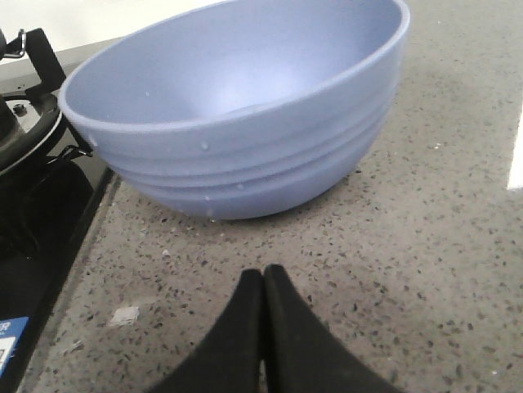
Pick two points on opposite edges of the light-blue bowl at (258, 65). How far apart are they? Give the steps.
Actual size ~ 12.3 cm
Edge pixels: (62, 109), (386, 109)
Apparent size = 386 - 62 = 324 px
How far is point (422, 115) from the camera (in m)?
0.23
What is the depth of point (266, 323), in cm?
9.1
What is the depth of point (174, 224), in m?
0.20
